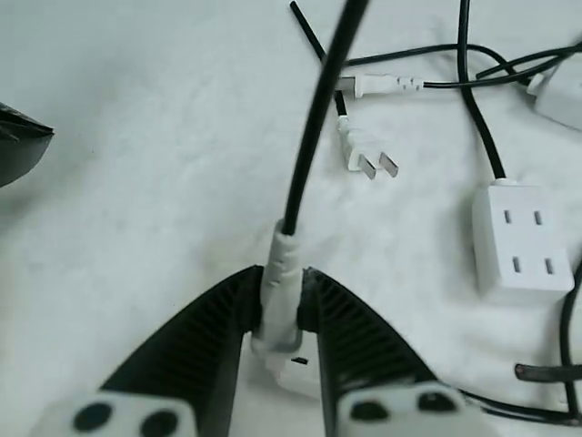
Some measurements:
the held plug at 275,314 observed depth (metres): 0.125
more distant of the surface at 50,194 / the surface at 325,333: surface at 50,194
the surface at 449,84 or the surface at 266,98 farther away: surface at 266,98
distance the surface at 370,165 to the held plug at 275,314 (metres): 0.113
viewer distance to the surface at 43,200 (metres): 0.246
the surface at 370,165 range from camera (metres): 0.212
Euclidean the surface at 277,416–the surface at 325,333 (metres): 0.082
measured depth of the surface at 277,416 (metres): 0.165
